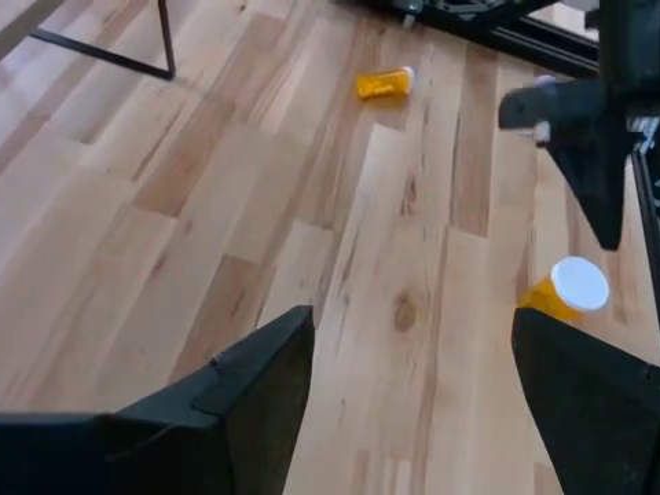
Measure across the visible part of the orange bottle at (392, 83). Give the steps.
True size ~ 6.6 cm
Edges: (355, 90), (413, 80)
Size in pixels = sqrt((413 - 355)**2 + (90 - 80)**2) = 59 px
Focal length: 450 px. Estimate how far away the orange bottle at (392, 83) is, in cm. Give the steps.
Distance = focal length * true size / size in pixels = 450 * 6.6 / 59 = 50.3 cm
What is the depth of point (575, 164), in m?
0.272
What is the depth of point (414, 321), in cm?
36.8
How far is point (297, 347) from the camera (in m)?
0.088
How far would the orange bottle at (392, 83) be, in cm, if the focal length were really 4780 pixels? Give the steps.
Distance = focal length * true size / size in pixels = 4780 * 6.6 / 59 = 534.7 cm
